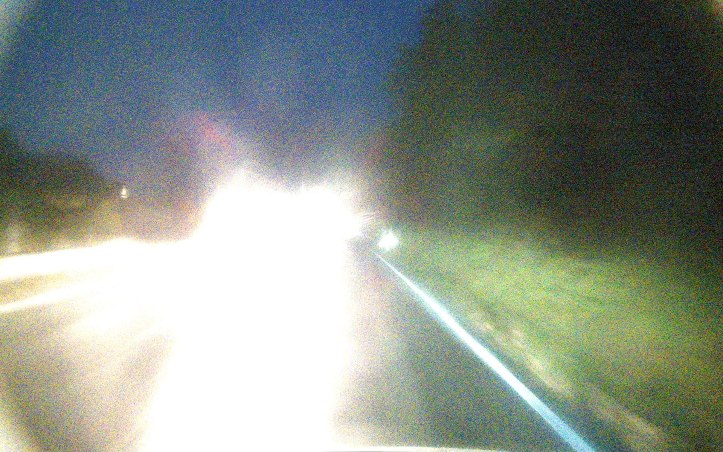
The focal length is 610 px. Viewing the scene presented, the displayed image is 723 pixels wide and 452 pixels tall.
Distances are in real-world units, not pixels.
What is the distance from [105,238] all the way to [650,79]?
15.3 m

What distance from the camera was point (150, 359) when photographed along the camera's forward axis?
674 centimetres

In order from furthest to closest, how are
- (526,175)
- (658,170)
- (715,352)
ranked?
(526,175) > (658,170) > (715,352)

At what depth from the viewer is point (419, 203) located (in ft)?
165

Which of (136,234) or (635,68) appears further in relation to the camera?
(136,234)

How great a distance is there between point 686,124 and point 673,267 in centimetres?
370

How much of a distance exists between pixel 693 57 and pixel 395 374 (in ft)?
30.6

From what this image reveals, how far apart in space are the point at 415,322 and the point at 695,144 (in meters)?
6.39

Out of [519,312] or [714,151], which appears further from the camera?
[714,151]

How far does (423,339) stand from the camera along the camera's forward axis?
8.10 meters

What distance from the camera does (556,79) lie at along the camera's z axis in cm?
1863

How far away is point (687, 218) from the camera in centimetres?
981

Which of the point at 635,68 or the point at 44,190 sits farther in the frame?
the point at 44,190

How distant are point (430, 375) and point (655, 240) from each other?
5681 millimetres

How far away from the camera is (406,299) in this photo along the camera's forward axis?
12.3 m

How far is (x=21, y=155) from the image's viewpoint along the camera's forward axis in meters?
71.6

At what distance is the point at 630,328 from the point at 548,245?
7147 millimetres

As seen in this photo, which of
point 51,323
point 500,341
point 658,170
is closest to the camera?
point 500,341

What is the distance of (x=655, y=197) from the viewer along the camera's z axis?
12232 millimetres

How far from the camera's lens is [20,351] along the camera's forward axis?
714cm

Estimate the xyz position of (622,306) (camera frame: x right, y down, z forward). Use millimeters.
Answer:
(3687, 1150, 8785)

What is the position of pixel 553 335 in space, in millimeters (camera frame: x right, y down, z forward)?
(2558, 1481, 8346)

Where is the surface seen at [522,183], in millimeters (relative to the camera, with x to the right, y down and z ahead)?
(5212, -1254, 20457)
